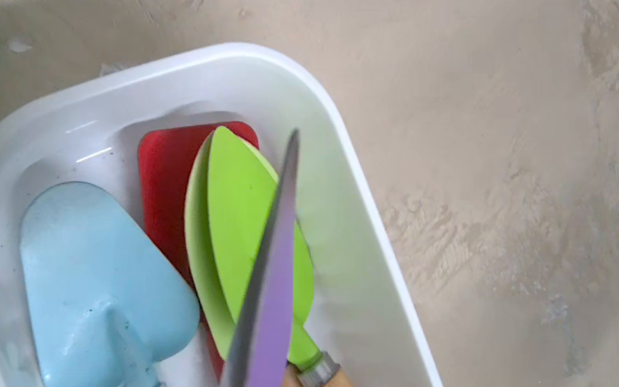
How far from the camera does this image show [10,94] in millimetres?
195

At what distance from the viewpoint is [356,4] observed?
0.317 metres

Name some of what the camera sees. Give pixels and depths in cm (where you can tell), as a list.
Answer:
- purple shovel (265,301)
- storage box (363,264): 23.1 cm

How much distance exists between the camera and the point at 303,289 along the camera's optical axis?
24.2 cm

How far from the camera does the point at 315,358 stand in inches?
9.06

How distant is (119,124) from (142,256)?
2.26 inches

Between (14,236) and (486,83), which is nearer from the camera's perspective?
(14,236)

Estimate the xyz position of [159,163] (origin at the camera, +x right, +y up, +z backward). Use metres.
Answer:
(-0.072, 0.013, -0.214)

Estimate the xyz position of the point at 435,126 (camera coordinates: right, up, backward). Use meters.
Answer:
(0.082, 0.044, -0.342)

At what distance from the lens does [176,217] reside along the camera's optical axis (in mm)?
216

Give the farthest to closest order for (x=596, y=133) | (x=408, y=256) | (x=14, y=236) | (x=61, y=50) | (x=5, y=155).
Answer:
(x=596, y=133) > (x=408, y=256) > (x=61, y=50) > (x=14, y=236) > (x=5, y=155)

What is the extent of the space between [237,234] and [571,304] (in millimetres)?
293

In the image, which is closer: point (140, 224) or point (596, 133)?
point (140, 224)

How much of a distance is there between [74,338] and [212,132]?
4.11 inches

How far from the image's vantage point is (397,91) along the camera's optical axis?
1.073 feet

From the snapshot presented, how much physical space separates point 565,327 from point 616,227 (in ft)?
0.340

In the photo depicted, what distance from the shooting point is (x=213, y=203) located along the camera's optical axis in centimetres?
20.4

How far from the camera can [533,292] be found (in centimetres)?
37.4
